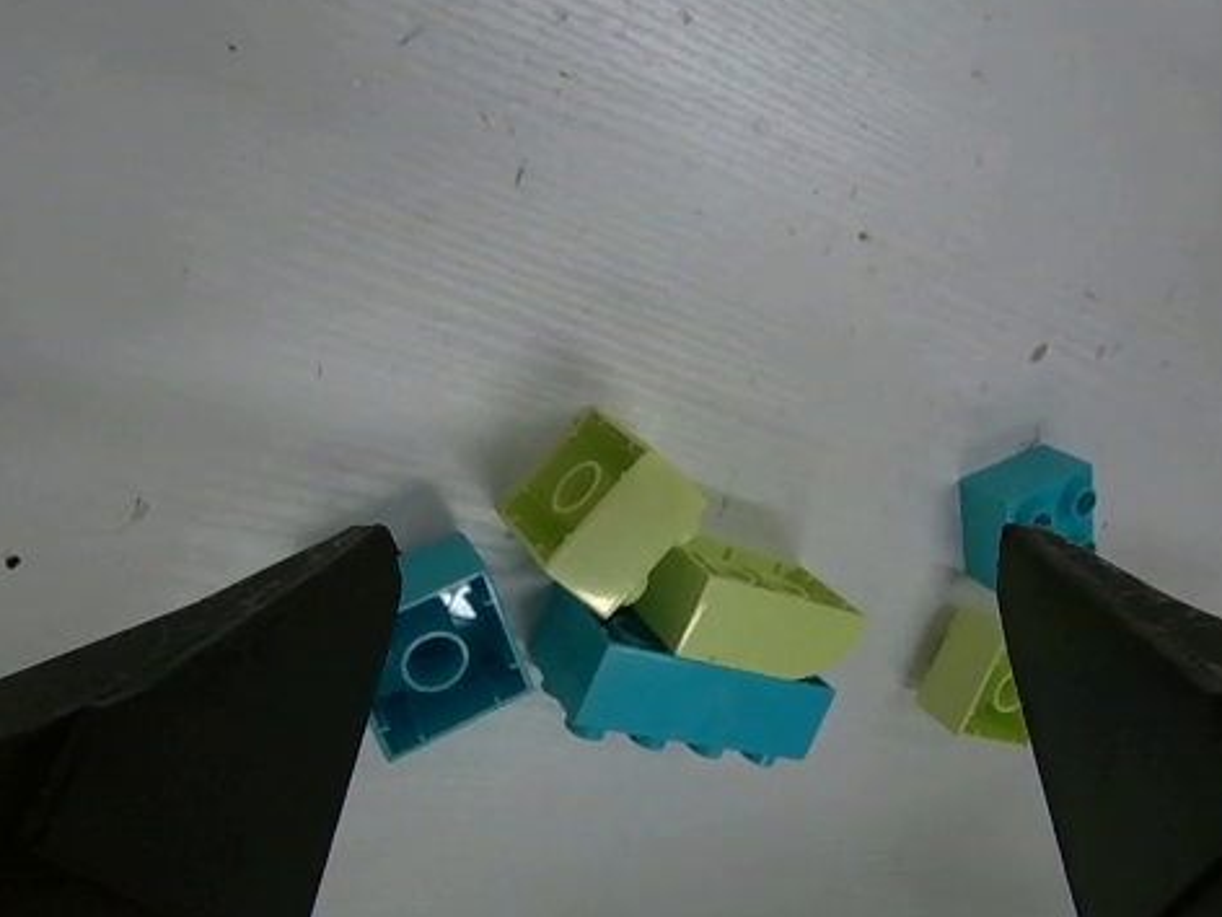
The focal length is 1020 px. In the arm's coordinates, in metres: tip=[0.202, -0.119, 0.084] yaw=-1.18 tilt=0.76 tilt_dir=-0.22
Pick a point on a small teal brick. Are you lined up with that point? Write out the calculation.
Small teal brick: at (446, 648)
Where the gripper would land if it went straight down: (529, 422)
Error right in the image: about -0.024 m
Error up in the image: about -0.041 m
Image right, in the arm's axes = (cos(yaw), sin(yaw)) = (cos(-1.18), sin(-1.18)) = (0.381, -0.925)
Image up, in the arm's axes = (-sin(yaw), cos(yaw)) = (0.925, 0.381)
Move = error right * image right + error up * image up = -0.024 * (0.381, -0.925) + (-0.041) * (0.925, 0.381) = (-0.047, 0.007) m
New position = tip + move = (0.202, -0.119) + (-0.047, 0.007) = (0.155, -0.112) m
Distance to move = sqrt((-0.047)^2 + 0.007^2) = 0.048 m
Lined up (within 0.02 m)? 0.048 >= 0.02, so no
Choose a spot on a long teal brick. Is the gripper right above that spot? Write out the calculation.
Long teal brick: at (687, 687)
Where the gripper would land if it went straight down: (529, 422)
Error right in the image: about 0.022 m
Error up in the image: about -0.056 m
Image right, in the arm's axes = (cos(yaw), sin(yaw)) = (cos(-1.18), sin(-1.18)) = (0.381, -0.925)
Image up, in the arm's axes = (-sin(yaw), cos(yaw)) = (0.925, 0.381)
Move = error right * image right + error up * image up = 0.022 * (0.381, -0.925) + (-0.056) * (0.925, 0.381) = (-0.043, -0.042) m
New position = tip + move = (0.202, -0.119) + (-0.043, -0.042) = (0.159, -0.161) m
Distance to move = sqrt((-0.043)^2 + (-0.042)^2) = 0.060 m
Lined up (within 0.02 m)? 0.060 >= 0.02, so no
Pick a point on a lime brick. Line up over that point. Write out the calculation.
Lime brick: at (969, 669)
Where the gripper would land if it went straight down: (529, 422)
Error right in the image: about 0.117 m
Error up in the image: about -0.085 m
Image right, in the arm's axes = (cos(yaw), sin(yaw)) = (cos(-1.18), sin(-1.18)) = (0.381, -0.925)
Image up, in the arm's axes = (-sin(yaw), cos(yaw)) = (0.925, 0.381)
Move = error right * image right + error up * image up = 0.117 * (0.381, -0.925) + (-0.085) * (0.925, 0.381) = (-0.034, -0.141) m
New position = tip + move = (0.202, -0.119) + (-0.034, -0.141) = (0.168, -0.260) m
Distance to move = sqrt((-0.034)^2 + (-0.141)^2) = 0.145 m
Lined up before the move (within 0.02 m)? 0.145 >= 0.02, so no
